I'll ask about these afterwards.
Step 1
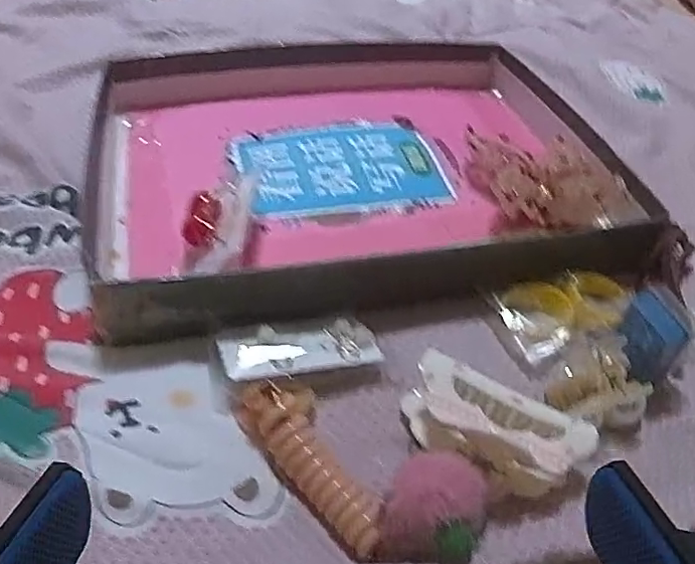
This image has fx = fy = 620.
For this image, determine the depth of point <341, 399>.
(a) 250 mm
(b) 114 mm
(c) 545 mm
a
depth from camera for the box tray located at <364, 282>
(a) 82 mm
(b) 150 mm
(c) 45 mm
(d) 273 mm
d
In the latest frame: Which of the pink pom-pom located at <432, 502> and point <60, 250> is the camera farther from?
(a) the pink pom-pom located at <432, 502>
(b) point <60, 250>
b
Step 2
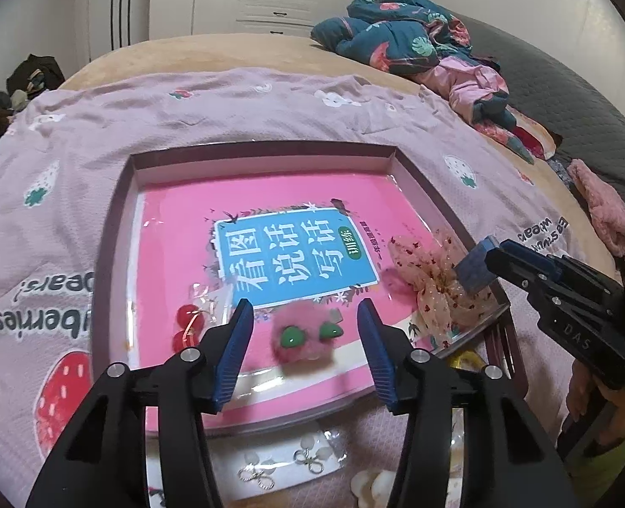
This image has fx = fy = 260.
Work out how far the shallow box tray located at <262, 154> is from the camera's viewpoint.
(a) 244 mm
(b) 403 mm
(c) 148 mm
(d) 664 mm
a
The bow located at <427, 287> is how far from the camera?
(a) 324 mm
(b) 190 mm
b
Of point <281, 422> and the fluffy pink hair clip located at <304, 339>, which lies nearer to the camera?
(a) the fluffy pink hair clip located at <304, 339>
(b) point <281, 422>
b
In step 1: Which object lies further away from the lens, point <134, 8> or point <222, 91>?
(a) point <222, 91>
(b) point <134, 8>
b
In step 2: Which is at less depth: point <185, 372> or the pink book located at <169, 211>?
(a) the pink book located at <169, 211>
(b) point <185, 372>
b
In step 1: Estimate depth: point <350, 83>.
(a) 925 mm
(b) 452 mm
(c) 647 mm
b
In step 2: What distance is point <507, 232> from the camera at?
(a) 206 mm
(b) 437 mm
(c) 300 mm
c
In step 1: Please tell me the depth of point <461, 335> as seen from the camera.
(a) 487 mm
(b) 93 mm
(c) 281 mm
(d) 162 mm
c
